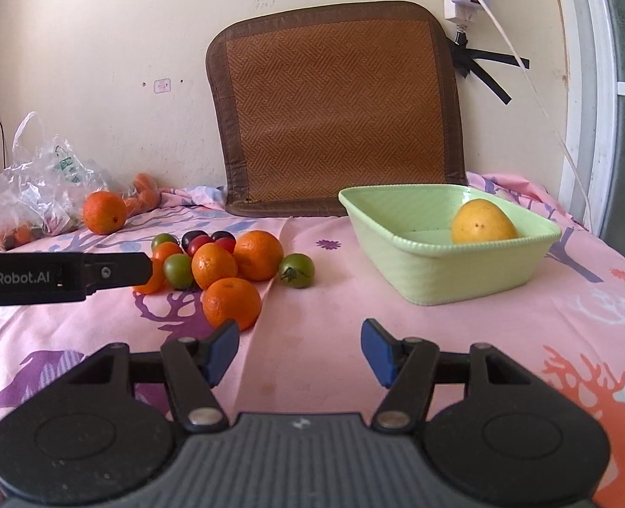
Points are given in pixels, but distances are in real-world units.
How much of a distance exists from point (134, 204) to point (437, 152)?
0.497m

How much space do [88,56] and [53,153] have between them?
214 mm

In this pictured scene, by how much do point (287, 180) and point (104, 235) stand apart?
29.4cm

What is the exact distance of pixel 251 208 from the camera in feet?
1.474

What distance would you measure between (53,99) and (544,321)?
859 mm

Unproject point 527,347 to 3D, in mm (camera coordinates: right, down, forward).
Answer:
(142, 61, 167)

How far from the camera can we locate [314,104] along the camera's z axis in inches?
17.71

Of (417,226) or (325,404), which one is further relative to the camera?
(417,226)

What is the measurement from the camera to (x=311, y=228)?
373mm

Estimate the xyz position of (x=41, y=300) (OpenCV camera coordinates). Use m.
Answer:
(-0.097, 0.017, 0.083)

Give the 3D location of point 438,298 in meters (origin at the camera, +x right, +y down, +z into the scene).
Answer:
(0.091, 0.032, 0.216)

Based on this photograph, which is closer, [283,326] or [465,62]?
[283,326]

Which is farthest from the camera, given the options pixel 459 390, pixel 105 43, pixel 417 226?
pixel 105 43

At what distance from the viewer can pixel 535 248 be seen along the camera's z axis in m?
0.204

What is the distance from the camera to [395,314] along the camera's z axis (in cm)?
21.2

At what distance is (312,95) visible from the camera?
445mm

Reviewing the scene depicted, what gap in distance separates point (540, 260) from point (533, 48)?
462mm

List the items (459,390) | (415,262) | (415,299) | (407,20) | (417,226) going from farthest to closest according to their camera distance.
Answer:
(407,20) → (417,226) → (415,299) → (415,262) → (459,390)

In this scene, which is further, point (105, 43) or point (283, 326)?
point (105, 43)

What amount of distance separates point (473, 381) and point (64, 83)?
0.766 meters

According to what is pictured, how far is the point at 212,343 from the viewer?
99 millimetres

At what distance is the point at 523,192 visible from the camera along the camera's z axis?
0.457 m

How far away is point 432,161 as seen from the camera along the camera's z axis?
0.467 metres
